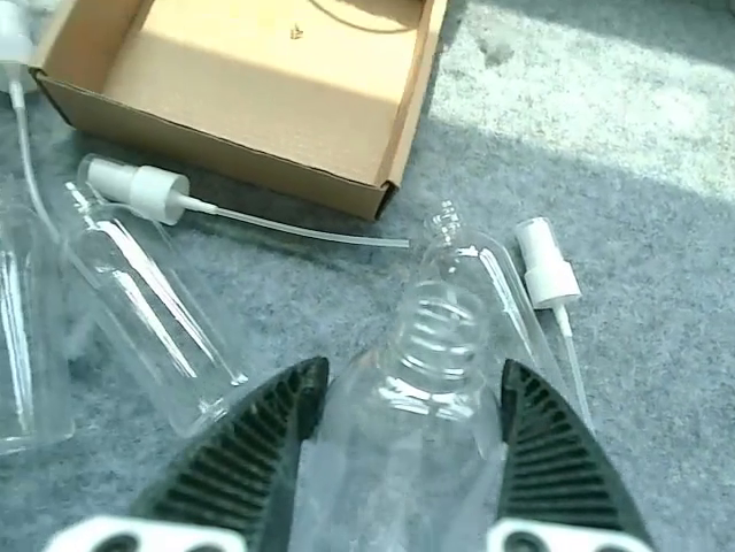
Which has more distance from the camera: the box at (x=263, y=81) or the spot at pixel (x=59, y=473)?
the box at (x=263, y=81)
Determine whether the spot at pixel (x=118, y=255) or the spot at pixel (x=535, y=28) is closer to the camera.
the spot at pixel (x=118, y=255)
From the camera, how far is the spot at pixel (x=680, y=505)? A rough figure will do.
242 mm
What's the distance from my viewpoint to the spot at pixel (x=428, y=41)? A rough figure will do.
243 mm
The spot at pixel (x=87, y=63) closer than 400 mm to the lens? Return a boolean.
true
